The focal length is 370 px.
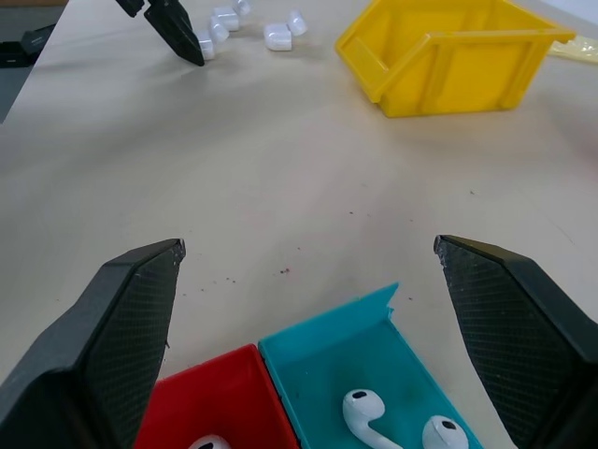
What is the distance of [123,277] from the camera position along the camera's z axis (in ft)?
0.232

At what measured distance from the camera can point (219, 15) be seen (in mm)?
452

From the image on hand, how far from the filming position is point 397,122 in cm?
33.9

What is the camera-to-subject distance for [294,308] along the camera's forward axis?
198mm

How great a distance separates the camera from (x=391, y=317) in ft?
0.637

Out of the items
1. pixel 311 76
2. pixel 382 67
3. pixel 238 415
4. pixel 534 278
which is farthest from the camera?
pixel 311 76

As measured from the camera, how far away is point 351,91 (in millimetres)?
378

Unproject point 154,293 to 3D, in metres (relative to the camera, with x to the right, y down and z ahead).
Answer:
(-0.031, 0.015, 0.081)

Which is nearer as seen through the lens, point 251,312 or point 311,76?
point 251,312

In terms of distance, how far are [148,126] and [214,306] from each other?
0.638 feet

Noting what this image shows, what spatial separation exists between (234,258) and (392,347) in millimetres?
102

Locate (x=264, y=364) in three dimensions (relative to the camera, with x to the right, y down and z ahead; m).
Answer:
(-0.012, 0.055, 0.145)

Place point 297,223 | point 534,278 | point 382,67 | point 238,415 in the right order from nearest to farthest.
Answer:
point 534,278
point 238,415
point 297,223
point 382,67

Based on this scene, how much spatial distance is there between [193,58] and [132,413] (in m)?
0.394

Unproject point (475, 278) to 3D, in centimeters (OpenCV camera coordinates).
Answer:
(4.1, 1.2, 8.4)

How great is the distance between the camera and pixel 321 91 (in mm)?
376

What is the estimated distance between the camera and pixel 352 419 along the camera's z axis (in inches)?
5.89

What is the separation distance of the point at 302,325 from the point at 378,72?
25.0cm

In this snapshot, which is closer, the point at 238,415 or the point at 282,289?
the point at 238,415

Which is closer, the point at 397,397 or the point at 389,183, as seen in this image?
the point at 397,397

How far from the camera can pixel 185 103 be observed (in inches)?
13.65

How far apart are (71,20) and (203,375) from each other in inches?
21.58

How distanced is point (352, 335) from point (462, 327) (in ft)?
0.319
